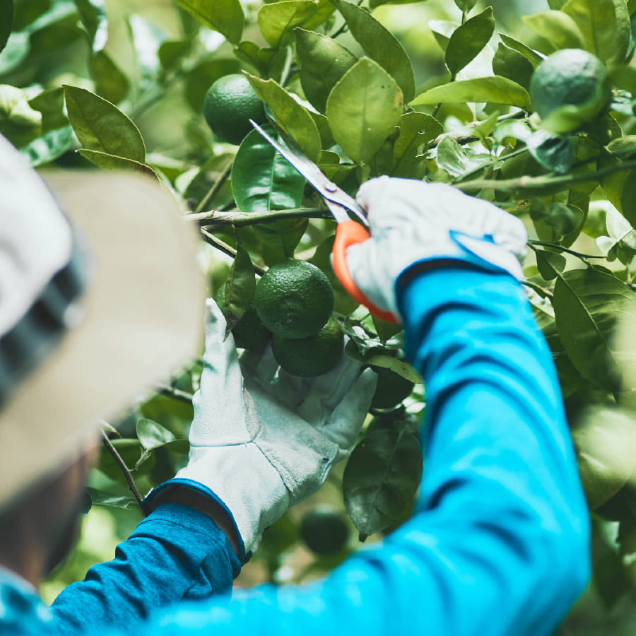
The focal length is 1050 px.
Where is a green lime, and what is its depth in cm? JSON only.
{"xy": [570, 87], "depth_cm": 73.2}
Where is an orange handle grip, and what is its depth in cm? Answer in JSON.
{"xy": [342, 270], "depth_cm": 75.6}
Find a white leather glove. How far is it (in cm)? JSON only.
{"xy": [270, 428], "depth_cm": 97.3}
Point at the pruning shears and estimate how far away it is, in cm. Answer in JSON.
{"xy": [341, 217], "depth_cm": 79.8}
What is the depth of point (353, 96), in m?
0.790
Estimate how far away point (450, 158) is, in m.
0.821
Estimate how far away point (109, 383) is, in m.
0.644
